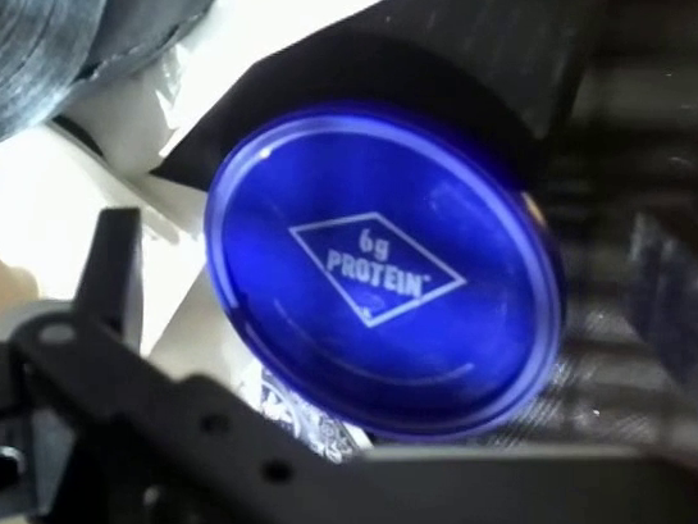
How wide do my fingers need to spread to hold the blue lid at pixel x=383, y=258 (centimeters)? 9.0 cm.
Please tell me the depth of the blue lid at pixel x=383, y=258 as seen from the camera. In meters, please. 0.224 m.
